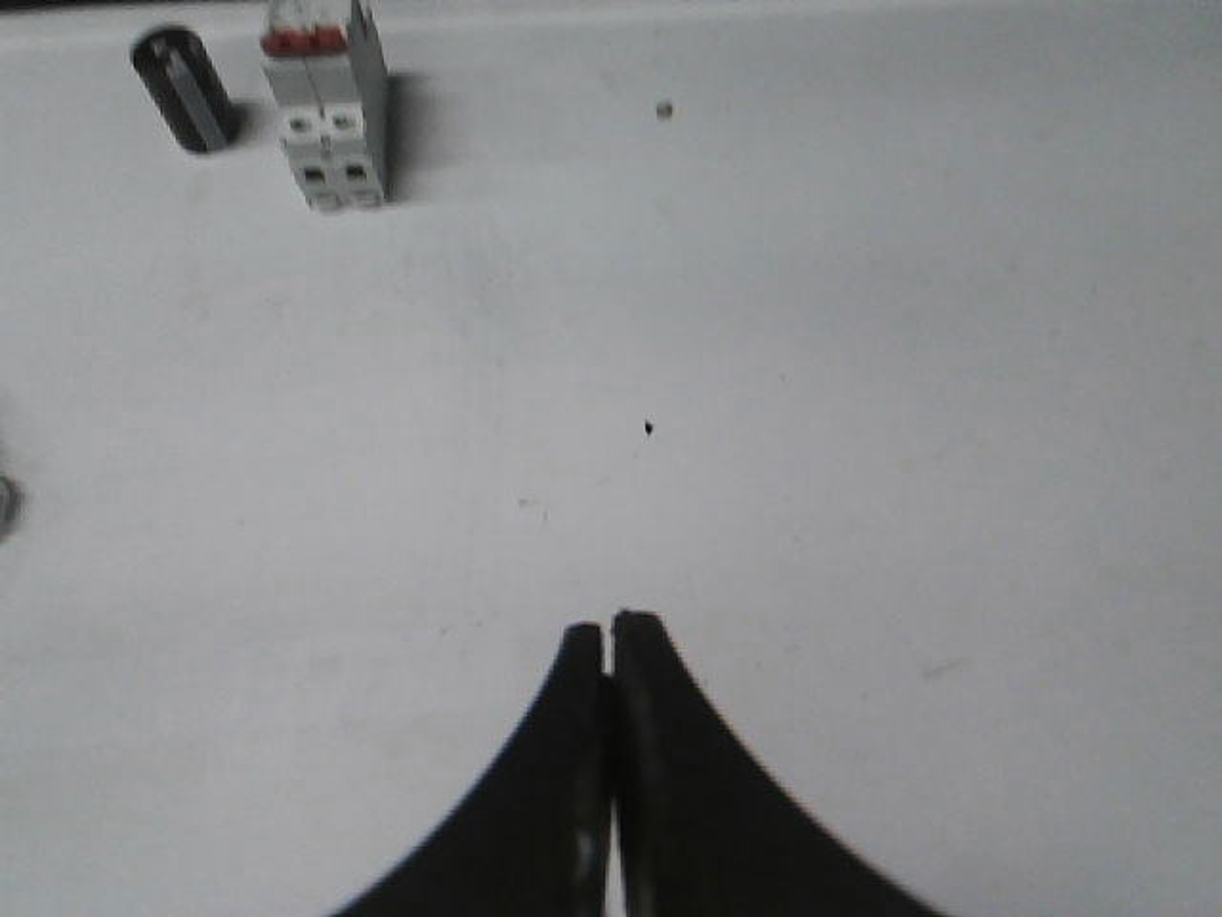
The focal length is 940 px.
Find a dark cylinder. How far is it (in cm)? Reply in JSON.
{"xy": [172, 62], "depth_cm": 39.4}
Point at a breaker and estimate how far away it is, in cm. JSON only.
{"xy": [325, 65], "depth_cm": 37.2}
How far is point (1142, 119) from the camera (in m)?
0.45
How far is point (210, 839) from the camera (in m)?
0.31
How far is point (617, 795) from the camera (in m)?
0.09
